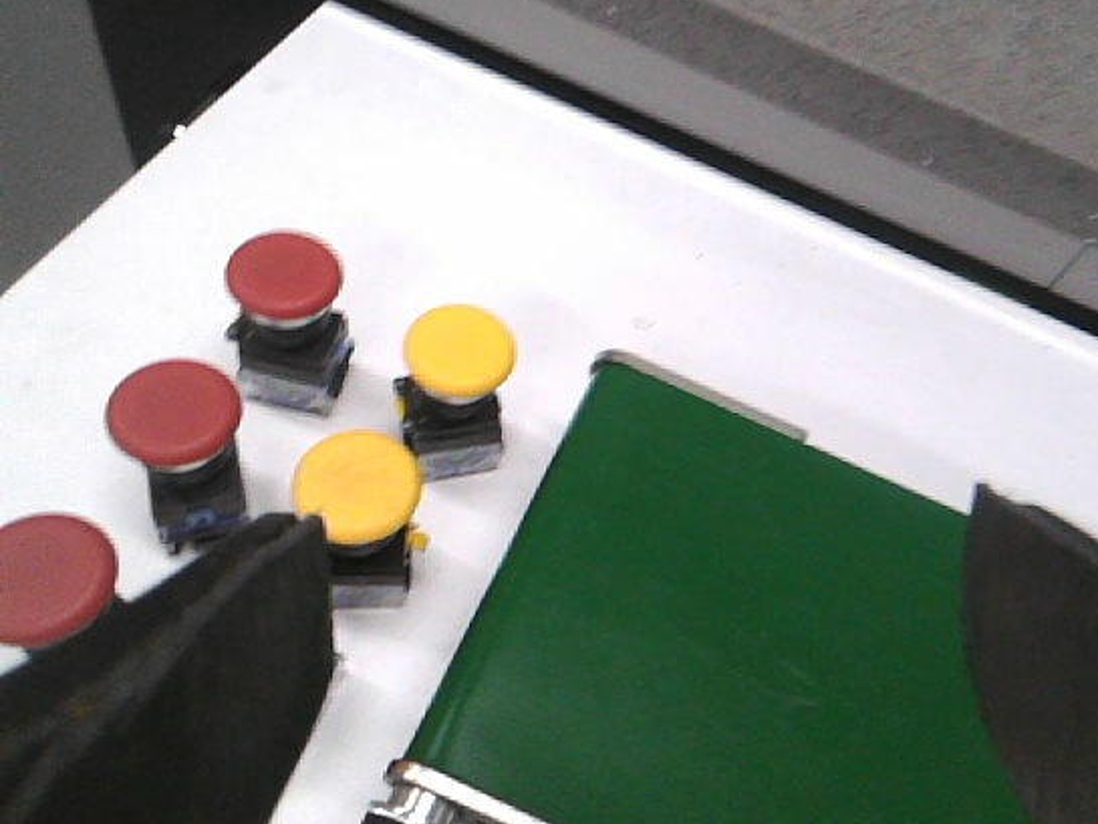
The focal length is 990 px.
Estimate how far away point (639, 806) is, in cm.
27.4
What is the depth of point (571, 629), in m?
0.30
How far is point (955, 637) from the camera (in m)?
0.33
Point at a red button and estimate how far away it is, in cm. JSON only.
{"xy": [176, 409], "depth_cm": 30.3}
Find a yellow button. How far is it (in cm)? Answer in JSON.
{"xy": [359, 478], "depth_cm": 30.3}
